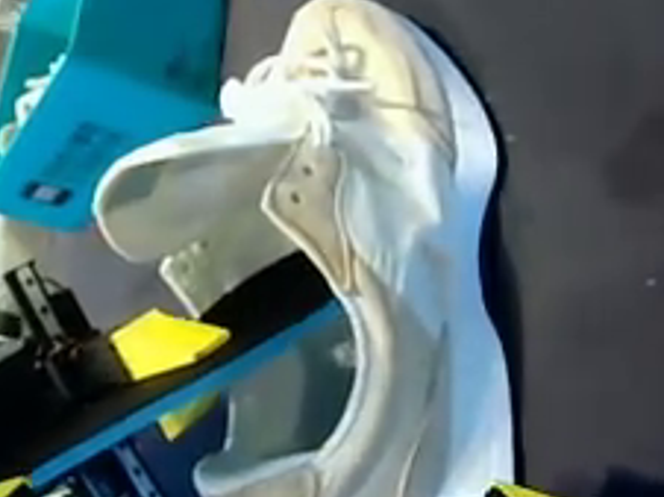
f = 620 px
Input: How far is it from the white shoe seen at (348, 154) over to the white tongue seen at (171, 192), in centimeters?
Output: Just about 7.0 centimeters.
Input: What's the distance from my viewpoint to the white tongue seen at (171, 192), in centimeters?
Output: Around 22.4 centimeters.
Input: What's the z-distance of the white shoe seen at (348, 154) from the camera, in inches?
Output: About 9.4 inches.
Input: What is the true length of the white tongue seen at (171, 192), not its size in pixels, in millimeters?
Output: 78 millimeters or so.
